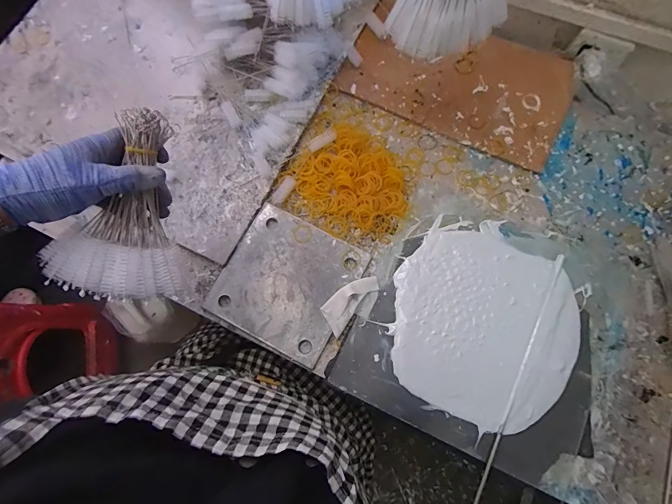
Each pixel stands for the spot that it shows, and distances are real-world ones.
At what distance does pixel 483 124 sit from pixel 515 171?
97 millimetres

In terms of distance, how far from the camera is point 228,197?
1.920ft

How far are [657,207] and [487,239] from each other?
0.287 m

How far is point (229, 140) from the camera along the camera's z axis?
2.014 feet

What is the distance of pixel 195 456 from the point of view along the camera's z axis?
0.248 meters

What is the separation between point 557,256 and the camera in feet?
1.816

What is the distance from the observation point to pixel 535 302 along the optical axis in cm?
53.1

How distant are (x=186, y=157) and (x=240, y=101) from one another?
0.440ft

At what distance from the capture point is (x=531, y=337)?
1.693 ft

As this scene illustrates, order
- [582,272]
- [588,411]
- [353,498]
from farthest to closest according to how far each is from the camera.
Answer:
1. [582,272]
2. [588,411]
3. [353,498]

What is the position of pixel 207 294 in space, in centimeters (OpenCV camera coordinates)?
(-19.7, 6.5, 55.5)

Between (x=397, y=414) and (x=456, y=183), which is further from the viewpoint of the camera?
(x=456, y=183)

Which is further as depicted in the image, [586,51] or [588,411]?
[586,51]

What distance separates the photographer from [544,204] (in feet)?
1.909

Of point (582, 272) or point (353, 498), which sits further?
point (582, 272)

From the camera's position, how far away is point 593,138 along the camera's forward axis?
0.611 metres

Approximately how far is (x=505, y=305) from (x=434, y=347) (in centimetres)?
12.4

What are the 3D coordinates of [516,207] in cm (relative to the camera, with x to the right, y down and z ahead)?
(29.0, -7.1, 58.1)

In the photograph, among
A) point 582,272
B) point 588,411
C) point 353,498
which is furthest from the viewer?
point 582,272

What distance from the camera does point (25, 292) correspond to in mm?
1139

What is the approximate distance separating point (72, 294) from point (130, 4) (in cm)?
101.4

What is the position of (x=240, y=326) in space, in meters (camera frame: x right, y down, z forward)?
(-0.142, 0.111, 0.539)

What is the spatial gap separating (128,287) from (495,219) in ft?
1.687
